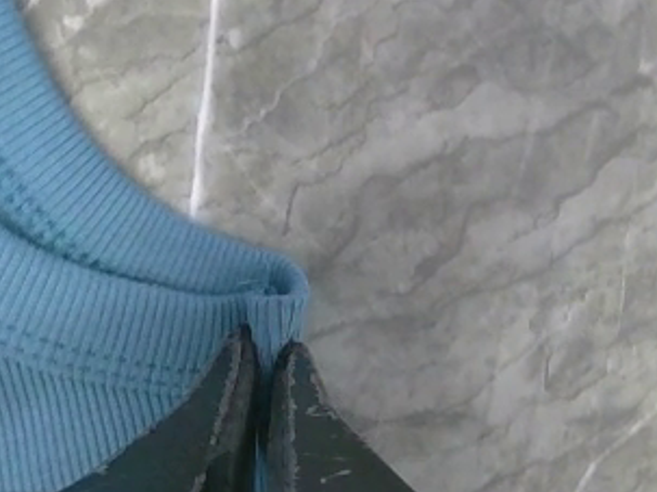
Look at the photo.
1. is the camera less than 9 centimeters away from the point at (428, 432)
(Y/N)
N
2. Estimate how far the point at (337, 3) lies from the point at (87, 421) in the physical scene. Use centimeters. Digits only.
8.6
3. I'm trying to figure out if the point at (87, 421) or the point at (619, 232) is closer to the camera. Which?
point at (87, 421)
4. Camera-to-point at (584, 319) range? Use centimeters. Digits only.
17.6
5. In this picture, how far from the camera is the point at (400, 11)? Use centimeters. Digits only.
15.4
6. Work out how far the point at (337, 3) is from the camera's viewpoint. Use centimeters. Digits only.
15.1
